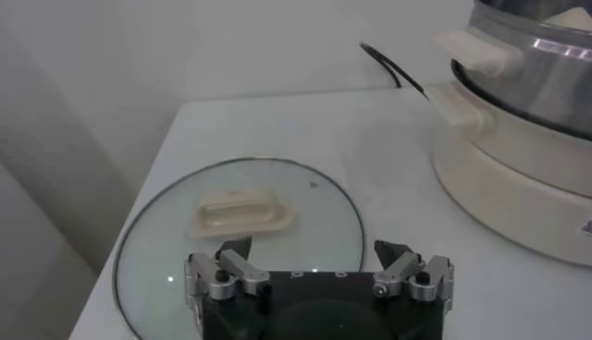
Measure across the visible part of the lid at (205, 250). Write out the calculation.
Real size ~ 28.1 cm
Edges: (114, 289), (344, 192)
Apparent size = sqrt((344 - 114)**2 + (289 - 192)**2) = 250 px
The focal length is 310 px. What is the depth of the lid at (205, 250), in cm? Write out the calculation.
Distance from the camera = focal length * real size / apparent size = 310 * 28.1 / 250 = 34.8 cm
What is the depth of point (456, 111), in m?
0.315
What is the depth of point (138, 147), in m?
0.661
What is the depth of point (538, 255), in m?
0.330
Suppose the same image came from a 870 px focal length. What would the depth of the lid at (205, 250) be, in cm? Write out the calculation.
Distance from the camera = focal length * real size / apparent size = 870 * 28.1 / 250 = 97.8 cm
